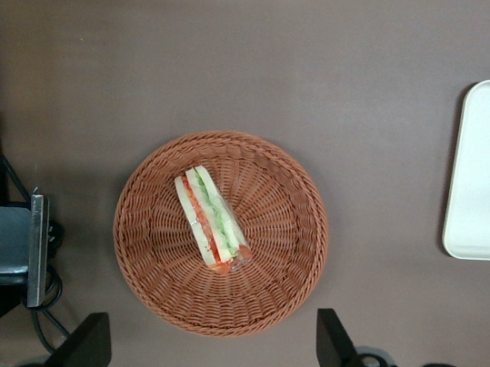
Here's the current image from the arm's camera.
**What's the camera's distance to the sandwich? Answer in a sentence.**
In camera coordinates, the sandwich has a depth of 17.2 inches.

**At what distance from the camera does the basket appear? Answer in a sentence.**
The photo places the basket at a depth of 20.8 inches.

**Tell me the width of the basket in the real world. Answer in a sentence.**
From the image, the width of the basket is estimated at 11.5 inches.

